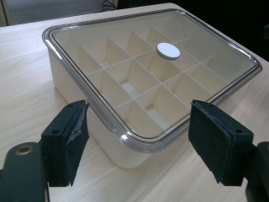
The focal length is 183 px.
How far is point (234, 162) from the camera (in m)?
0.068
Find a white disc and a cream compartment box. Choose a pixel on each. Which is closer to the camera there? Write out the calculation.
White disc: at (169, 50), depth: about 26.2 cm
Cream compartment box: at (81, 80), depth: about 18.7 cm
Comparison: 18.7 < 26.2
Closer to the camera: cream compartment box
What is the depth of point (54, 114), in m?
0.249
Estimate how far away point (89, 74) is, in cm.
24.4
